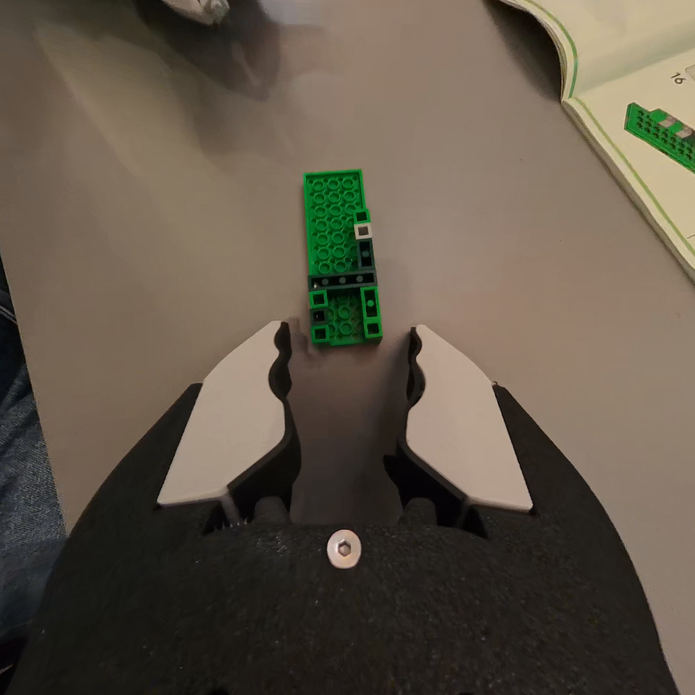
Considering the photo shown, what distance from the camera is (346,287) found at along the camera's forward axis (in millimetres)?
132

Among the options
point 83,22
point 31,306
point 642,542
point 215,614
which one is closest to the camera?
point 215,614

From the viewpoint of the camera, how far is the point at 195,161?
0.17 meters

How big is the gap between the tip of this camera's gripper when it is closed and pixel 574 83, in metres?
0.19

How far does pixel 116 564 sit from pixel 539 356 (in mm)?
166

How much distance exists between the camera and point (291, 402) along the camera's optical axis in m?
0.14

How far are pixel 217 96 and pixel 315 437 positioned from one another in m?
0.21

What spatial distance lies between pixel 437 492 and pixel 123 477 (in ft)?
0.23

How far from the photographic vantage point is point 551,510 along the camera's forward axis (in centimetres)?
5.9

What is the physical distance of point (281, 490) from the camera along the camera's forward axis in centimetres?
7.6

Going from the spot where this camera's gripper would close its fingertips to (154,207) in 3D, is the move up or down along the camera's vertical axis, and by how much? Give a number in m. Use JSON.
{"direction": "up", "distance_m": 0.070}

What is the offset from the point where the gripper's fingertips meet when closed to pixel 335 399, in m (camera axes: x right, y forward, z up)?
(-0.006, -0.002, -0.034)

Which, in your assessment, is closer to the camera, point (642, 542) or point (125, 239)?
point (642, 542)

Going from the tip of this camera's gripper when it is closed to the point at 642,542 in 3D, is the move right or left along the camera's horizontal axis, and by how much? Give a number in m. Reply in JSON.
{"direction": "right", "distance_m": 0.126}

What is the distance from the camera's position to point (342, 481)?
5.27 inches

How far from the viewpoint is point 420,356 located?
0.339ft

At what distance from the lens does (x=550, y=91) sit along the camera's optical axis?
0.570ft

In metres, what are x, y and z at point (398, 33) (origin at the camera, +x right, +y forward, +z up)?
(0.033, 0.186, 0.200)

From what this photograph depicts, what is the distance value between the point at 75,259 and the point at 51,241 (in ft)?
0.06

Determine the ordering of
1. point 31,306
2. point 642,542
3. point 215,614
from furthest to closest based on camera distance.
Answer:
point 31,306
point 642,542
point 215,614

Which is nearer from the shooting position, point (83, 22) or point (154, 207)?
point (154, 207)

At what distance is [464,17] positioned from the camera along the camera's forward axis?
0.613 ft

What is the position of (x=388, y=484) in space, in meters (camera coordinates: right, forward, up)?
(0.019, 0.133, -0.062)

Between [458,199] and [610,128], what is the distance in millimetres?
96

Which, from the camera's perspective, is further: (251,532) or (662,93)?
(662,93)

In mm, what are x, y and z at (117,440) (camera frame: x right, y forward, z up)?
(-110, 140, -45)

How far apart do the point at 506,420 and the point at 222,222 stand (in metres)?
0.17
